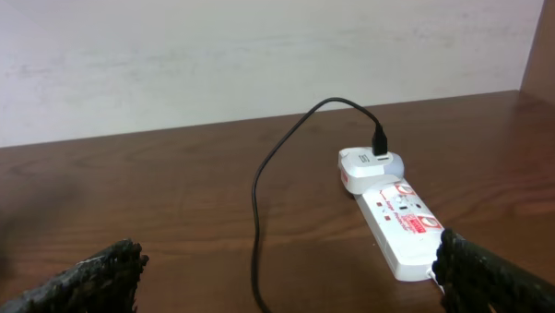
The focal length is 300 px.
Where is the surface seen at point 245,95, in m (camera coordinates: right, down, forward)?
(-0.063, -0.122, 0.599)

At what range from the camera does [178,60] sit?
55.3 centimetres

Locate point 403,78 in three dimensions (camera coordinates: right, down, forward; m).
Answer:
(0.261, -0.161, 0.614)

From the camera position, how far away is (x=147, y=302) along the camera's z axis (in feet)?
0.90

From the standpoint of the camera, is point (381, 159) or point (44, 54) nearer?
point (381, 159)

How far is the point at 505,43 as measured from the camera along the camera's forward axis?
593mm

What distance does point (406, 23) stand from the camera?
559 millimetres

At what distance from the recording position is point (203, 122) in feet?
2.02

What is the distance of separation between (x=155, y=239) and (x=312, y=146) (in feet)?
0.90

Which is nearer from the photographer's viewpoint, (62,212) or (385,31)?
(62,212)

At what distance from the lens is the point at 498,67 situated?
618 millimetres

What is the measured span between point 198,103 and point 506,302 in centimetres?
58.8

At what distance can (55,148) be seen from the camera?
1.932ft

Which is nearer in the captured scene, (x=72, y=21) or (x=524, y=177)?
(x=524, y=177)

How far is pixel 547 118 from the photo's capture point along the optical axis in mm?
504

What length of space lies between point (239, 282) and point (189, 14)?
451 millimetres

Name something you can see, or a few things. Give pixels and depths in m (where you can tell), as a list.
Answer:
- charger cable [256, 202]
- white adapter [365, 168]: 0.334 m
- pale wall [265, 45]: 0.556 m
- socket [405, 223]: 0.292 m

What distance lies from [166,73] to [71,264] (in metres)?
0.36
